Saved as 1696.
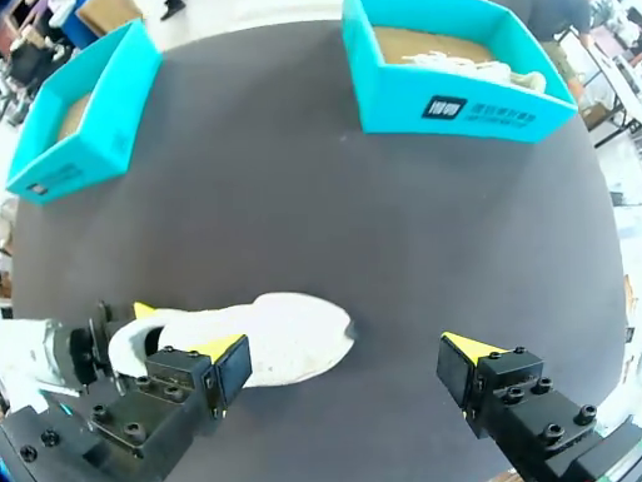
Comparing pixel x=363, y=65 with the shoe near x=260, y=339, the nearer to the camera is the shoe near x=260, y=339.
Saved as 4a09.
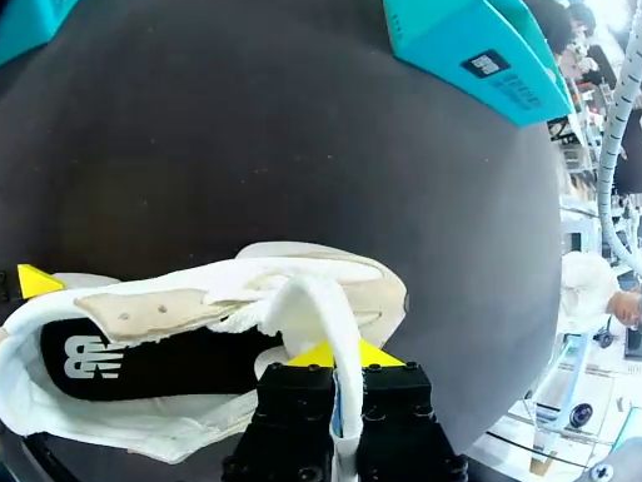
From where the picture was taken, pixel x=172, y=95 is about 163 millimetres away.
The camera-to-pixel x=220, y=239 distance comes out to 184 millimetres.
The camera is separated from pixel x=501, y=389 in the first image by 57 millimetres.
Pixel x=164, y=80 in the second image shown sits 159 millimetres from the camera.
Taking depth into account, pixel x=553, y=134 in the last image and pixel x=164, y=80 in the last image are 2315 millimetres apart.
